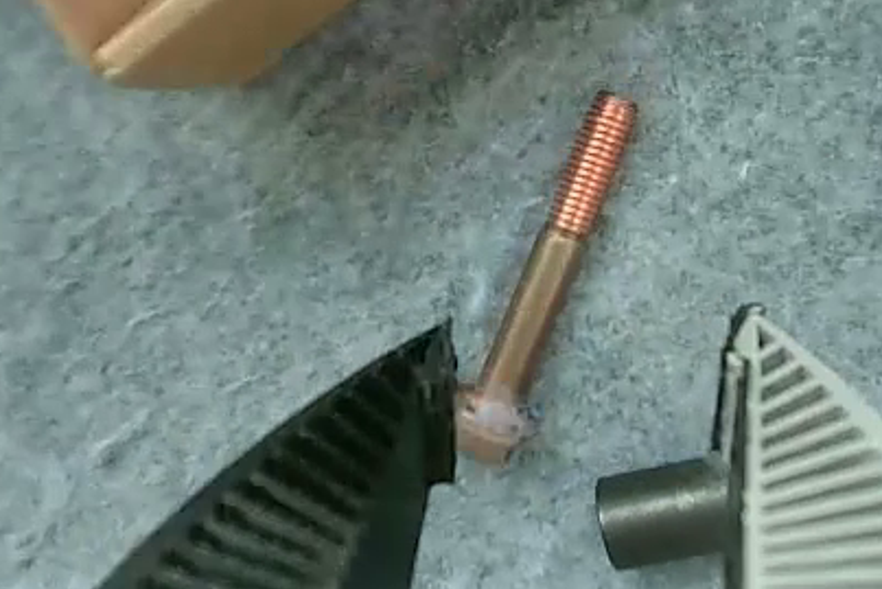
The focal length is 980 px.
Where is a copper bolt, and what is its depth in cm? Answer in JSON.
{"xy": [543, 283], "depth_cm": 18.9}
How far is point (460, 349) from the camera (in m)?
0.203
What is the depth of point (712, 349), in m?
0.193
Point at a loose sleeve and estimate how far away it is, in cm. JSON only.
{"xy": [657, 515], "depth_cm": 18.3}
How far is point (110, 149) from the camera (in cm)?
21.3
